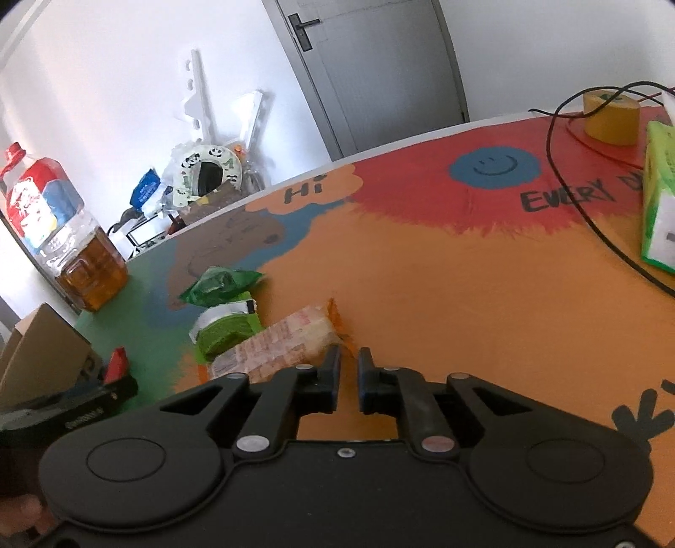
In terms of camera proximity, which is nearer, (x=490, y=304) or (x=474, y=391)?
(x=474, y=391)

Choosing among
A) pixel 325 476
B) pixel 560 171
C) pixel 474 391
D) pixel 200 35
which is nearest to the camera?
pixel 325 476

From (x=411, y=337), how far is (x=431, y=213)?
122 mm

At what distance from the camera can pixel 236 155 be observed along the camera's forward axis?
141.9 centimetres

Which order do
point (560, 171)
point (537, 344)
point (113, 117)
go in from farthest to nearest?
1. point (113, 117)
2. point (560, 171)
3. point (537, 344)

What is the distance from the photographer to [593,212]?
0.188 meters

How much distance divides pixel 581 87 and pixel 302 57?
1339 millimetres

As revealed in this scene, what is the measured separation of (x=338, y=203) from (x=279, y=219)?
0.230 feet

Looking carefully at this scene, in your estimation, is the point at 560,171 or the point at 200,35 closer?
the point at 560,171

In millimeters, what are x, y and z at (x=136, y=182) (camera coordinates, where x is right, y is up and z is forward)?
(-1403, 645, 1700)

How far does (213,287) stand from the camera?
23.3 cm

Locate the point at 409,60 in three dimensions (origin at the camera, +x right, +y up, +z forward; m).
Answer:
(0.338, 1.186, 1.388)

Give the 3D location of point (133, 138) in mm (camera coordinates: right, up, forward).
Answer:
(-1329, 881, 1494)

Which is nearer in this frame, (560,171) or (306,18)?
(560,171)

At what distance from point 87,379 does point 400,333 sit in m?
0.314

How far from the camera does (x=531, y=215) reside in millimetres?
211

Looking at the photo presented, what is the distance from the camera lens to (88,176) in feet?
5.213

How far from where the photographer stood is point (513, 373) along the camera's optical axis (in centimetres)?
13.9

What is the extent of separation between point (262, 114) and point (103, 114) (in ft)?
3.581

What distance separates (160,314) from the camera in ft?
0.958

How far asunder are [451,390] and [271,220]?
0.302 m

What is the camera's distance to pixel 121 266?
15.36 inches

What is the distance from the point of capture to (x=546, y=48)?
0.635 metres
